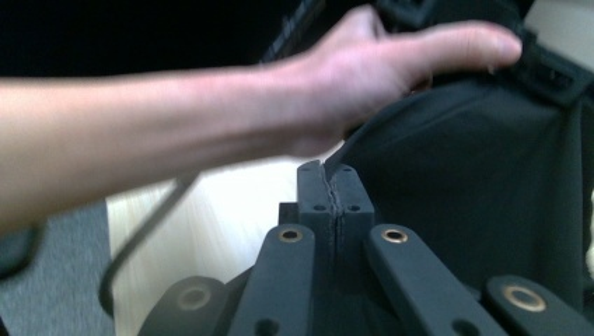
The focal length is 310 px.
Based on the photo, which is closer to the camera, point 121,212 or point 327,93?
point 327,93

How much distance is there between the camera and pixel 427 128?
0.159 meters

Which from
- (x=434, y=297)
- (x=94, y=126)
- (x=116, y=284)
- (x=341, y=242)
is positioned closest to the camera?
(x=434, y=297)

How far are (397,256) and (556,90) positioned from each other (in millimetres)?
171

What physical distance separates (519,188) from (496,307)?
15.3 centimetres

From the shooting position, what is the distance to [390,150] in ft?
0.521

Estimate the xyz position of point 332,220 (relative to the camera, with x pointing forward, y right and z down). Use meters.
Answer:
(0.083, 0.010, 0.014)

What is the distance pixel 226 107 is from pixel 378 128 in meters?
0.077

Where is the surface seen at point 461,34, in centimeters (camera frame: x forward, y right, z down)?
(14.9, 8.1, -6.6)

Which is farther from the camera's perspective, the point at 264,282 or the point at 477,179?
the point at 477,179

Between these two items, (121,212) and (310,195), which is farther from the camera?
(121,212)

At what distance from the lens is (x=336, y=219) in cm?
8.3

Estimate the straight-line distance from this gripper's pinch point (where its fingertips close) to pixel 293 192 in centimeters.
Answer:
26.1

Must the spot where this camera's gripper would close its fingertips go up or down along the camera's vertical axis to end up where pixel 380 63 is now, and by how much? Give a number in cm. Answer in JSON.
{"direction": "up", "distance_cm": 5.8}

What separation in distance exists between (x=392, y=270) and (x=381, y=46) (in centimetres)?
12.5

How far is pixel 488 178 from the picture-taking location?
0.171m

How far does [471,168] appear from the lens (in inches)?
6.62

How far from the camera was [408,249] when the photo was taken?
0.067 metres

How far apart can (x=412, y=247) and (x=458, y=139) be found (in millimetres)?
117

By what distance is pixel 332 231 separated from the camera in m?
0.083

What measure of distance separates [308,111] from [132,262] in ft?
0.844

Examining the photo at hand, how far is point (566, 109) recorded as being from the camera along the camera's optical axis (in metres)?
0.167

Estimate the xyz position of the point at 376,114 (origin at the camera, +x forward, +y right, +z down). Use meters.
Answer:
(0.153, 0.040, -0.027)

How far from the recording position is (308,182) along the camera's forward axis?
0.315 ft

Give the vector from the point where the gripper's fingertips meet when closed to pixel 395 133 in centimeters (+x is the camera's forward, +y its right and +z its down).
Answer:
(4.5, 4.3, -2.4)

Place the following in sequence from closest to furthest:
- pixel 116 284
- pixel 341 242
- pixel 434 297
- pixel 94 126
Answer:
pixel 434 297
pixel 341 242
pixel 94 126
pixel 116 284

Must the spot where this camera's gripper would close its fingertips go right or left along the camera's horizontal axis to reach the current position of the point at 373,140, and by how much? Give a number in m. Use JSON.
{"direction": "right", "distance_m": 0.030}
